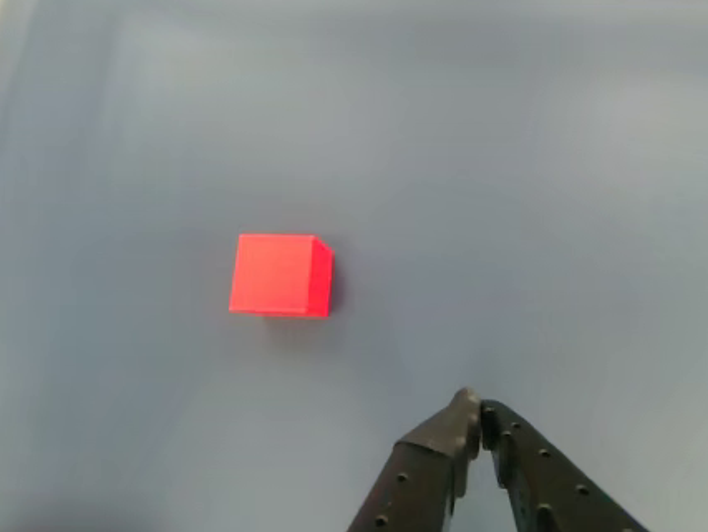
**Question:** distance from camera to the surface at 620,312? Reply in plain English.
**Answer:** Roughly 7.2 inches.

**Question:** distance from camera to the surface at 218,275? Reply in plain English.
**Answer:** Roughly 8.8 inches.

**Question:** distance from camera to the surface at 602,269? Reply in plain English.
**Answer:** Roughly 7.4 inches.

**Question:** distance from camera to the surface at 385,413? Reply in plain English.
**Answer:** Roughly 7.7 inches.

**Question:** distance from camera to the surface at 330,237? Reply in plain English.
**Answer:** Roughly 8.5 inches.

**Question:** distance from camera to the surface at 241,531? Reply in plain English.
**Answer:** Roughly 7.9 inches.

